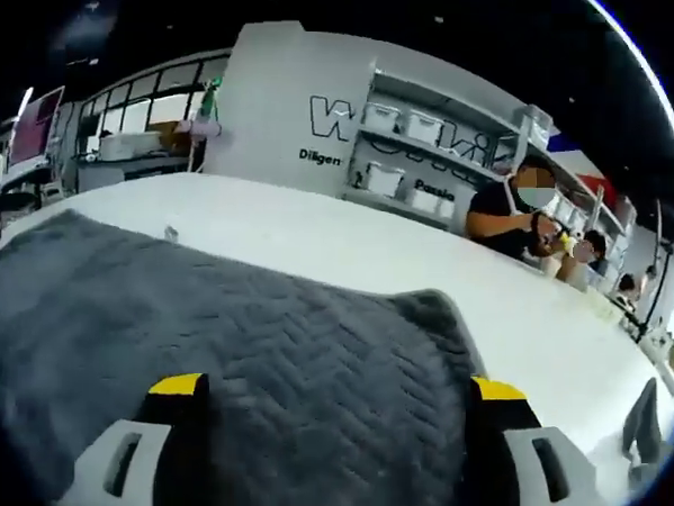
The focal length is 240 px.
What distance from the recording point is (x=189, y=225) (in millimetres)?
341

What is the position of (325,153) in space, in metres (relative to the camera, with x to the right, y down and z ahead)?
(-0.123, -1.097, 2.452)

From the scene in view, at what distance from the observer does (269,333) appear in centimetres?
17.4

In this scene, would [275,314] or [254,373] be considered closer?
[254,373]

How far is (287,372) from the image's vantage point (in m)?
0.142

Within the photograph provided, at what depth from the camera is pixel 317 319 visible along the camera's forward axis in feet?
0.676

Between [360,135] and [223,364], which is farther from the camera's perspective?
[360,135]

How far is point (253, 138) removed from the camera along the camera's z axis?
7.647 ft

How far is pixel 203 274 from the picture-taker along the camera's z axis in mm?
221

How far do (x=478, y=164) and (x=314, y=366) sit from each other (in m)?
2.933

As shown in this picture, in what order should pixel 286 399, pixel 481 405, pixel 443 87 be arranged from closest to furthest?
pixel 481 405 → pixel 286 399 → pixel 443 87

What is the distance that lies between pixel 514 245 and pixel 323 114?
7.451 feet

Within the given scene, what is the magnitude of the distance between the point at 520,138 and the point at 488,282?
211.1cm

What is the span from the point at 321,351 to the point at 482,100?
3155 mm

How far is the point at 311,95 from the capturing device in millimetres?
2201

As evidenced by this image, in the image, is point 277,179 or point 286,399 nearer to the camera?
point 286,399

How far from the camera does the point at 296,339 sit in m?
0.177

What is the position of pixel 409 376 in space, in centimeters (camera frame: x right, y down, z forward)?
(5.6, 9.5, 16.1)

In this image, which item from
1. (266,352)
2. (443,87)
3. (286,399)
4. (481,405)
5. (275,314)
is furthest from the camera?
(443,87)

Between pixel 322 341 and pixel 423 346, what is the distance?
96mm

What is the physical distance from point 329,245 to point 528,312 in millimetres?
404

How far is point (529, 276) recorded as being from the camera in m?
0.637

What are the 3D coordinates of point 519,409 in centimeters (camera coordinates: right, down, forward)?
(7.2, 6.0, 5.7)
